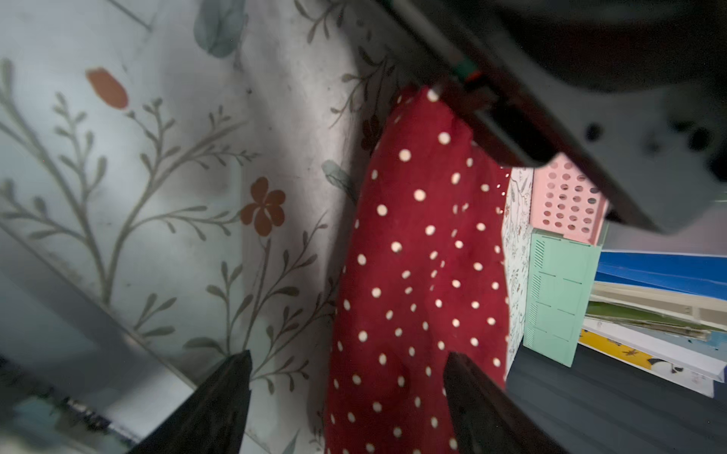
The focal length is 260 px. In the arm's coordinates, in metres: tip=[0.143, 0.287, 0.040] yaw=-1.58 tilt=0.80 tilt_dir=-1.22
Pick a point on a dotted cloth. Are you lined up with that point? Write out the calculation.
Dotted cloth: at (422, 295)
Where the gripper would land if it went straight down: (344, 359)
Gap right in the picture ≈ 0.030 m
Gap up in the picture ≈ 0.020 m
Picture right, in the arm's axes = (cos(yaw), sin(yaw)) = (cos(-1.58), sin(-1.58)) = (-0.009, -1.000)
Picture up, in the arm's axes = (-sin(yaw), cos(yaw)) = (1.000, -0.009)
Move = gap right · picture right + gap up · picture up = 0.030 · (-0.009, -1.000) + 0.020 · (1.000, -0.009) = (0.020, -0.030) m
Target = tip + move = (0.143, 0.287) + (0.020, -0.030) = (0.163, 0.257) m
Distance to move = √(0.020² + (-0.030)²) = 0.036 m
Lined up (within 0.02 m)? 0.036 ≥ 0.02, so no
